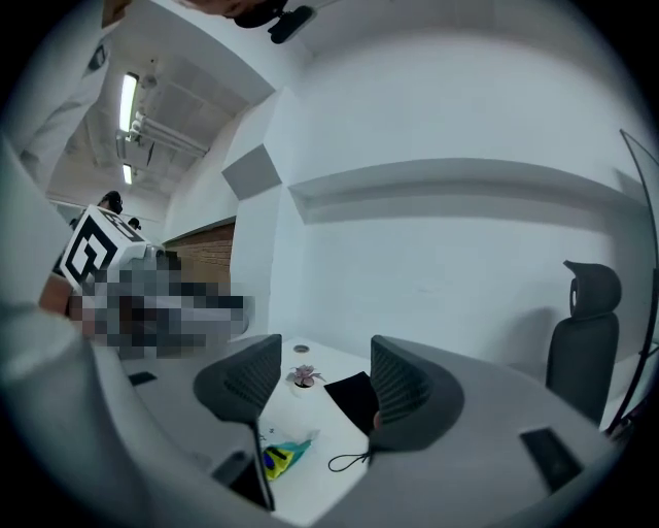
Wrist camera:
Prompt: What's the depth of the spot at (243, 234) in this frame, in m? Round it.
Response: About 0.80 metres

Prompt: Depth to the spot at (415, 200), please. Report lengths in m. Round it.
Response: About 0.57 metres

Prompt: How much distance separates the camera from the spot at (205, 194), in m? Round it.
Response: About 1.47 metres

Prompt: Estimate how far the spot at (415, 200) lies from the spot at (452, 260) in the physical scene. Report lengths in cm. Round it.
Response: About 28 centimetres

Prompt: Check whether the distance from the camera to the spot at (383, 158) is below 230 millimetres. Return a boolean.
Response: False

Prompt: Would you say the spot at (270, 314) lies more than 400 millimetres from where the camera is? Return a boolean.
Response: True

